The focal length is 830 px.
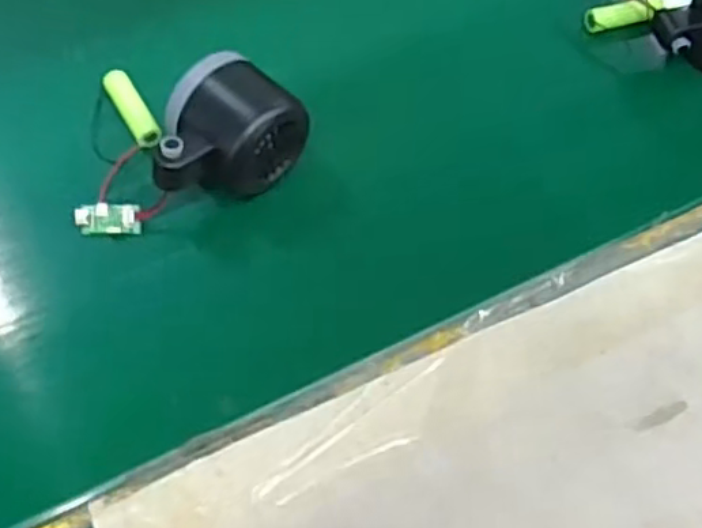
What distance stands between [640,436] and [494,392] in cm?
6.8

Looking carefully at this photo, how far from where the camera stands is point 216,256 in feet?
1.42

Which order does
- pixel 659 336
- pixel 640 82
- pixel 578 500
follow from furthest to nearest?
1. pixel 640 82
2. pixel 659 336
3. pixel 578 500

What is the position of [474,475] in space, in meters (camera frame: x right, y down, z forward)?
(0.053, 0.092, 0.360)

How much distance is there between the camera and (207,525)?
0.35 metres

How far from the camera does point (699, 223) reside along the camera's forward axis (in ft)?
1.44

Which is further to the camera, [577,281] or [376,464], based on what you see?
[577,281]

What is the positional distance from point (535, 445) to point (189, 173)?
209 mm

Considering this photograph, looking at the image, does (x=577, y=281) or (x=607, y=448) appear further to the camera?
(x=577, y=281)

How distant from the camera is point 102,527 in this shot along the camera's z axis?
34.9 centimetres

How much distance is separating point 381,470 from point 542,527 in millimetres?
72

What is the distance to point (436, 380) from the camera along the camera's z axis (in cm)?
38.3

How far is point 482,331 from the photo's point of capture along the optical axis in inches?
15.54

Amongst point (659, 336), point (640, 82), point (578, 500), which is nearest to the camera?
point (578, 500)

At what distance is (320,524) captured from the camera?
0.35m

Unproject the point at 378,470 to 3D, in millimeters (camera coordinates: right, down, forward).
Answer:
(12, 90, 364)

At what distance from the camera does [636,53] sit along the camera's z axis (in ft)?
1.68

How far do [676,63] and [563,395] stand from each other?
0.853ft

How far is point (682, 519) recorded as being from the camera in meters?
0.35

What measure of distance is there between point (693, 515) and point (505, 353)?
106 millimetres

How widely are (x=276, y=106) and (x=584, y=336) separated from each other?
0.19m

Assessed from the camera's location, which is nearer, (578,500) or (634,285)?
(578,500)

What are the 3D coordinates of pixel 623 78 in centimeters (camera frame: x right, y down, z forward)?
(17.1, -11.6, 51.0)
